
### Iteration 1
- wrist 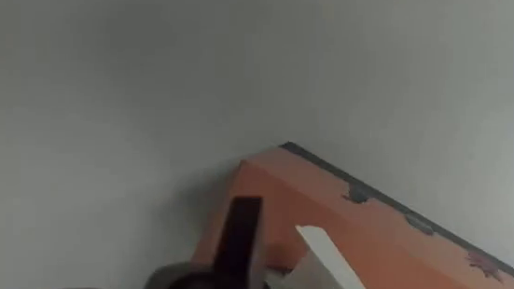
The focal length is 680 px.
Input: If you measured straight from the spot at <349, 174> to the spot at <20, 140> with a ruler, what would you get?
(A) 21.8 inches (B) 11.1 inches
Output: (B)
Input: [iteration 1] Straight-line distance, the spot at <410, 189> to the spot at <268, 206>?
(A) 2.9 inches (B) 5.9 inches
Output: (B)
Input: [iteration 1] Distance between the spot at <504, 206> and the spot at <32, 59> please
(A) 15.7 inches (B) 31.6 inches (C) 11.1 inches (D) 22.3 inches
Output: (A)

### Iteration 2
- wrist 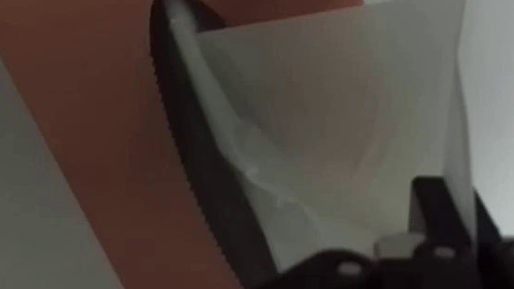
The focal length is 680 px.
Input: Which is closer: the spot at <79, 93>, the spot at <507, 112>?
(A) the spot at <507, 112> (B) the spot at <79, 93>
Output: (B)
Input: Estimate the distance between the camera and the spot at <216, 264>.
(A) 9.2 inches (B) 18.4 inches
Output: (A)
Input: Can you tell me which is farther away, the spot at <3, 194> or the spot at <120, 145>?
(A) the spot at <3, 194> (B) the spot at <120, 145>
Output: (A)

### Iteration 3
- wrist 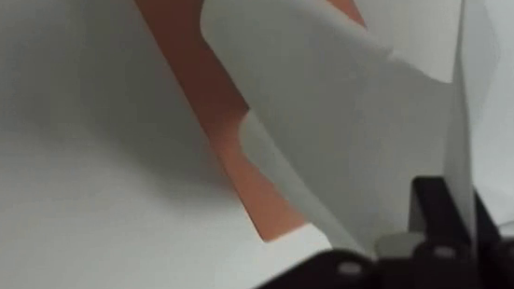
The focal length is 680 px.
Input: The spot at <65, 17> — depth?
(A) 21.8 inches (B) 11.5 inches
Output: (A)
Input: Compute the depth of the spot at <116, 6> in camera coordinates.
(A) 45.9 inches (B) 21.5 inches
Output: (B)
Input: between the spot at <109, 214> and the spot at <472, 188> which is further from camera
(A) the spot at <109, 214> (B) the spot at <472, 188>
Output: (A)
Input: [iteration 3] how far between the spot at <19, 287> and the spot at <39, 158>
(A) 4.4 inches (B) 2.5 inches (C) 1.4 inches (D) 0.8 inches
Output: (A)
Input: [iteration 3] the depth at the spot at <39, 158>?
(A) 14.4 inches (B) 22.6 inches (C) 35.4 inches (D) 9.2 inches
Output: (B)
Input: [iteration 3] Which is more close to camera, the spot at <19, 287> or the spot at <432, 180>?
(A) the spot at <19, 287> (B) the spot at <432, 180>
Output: (B)
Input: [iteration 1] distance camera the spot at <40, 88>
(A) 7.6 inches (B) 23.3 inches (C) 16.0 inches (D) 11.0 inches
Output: (B)
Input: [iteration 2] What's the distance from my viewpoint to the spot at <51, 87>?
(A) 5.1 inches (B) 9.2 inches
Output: (B)
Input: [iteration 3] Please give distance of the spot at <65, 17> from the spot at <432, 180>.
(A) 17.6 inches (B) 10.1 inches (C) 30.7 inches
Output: (A)
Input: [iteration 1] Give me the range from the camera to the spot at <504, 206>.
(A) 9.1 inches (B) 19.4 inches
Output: (B)
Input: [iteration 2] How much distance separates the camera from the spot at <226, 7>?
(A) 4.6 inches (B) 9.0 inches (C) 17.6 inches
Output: (B)
